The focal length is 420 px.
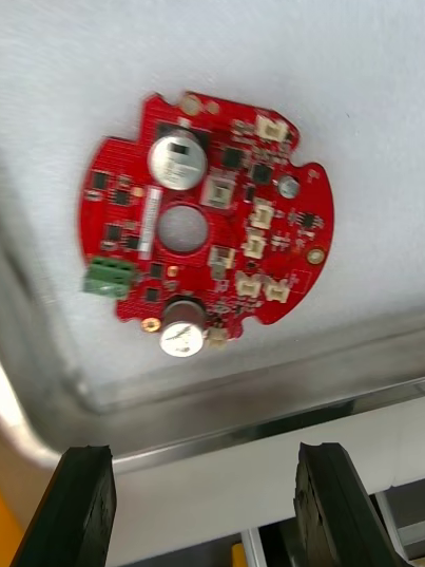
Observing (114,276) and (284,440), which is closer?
(114,276)

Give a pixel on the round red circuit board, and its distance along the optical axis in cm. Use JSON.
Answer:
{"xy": [219, 194], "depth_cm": 14.0}

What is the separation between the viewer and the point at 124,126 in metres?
0.13

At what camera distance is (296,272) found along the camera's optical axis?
0.15m

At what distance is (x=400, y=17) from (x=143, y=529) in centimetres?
27.2

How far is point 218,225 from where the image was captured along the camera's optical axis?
5.72 inches

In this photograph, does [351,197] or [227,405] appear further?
[227,405]

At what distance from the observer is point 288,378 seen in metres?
0.19

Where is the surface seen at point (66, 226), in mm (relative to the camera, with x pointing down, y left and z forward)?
(-20, 52, 146)

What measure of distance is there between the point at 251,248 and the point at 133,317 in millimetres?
54

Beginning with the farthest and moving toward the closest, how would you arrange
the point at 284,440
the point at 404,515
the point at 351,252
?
the point at 404,515, the point at 284,440, the point at 351,252

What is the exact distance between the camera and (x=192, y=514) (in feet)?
0.80

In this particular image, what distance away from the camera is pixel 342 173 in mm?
155

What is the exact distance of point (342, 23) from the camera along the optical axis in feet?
0.43

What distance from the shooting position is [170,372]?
18.5 cm

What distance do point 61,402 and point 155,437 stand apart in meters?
0.04

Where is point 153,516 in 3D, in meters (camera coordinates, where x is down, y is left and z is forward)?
(0.130, 0.033, 0.237)

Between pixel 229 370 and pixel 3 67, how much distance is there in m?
0.14
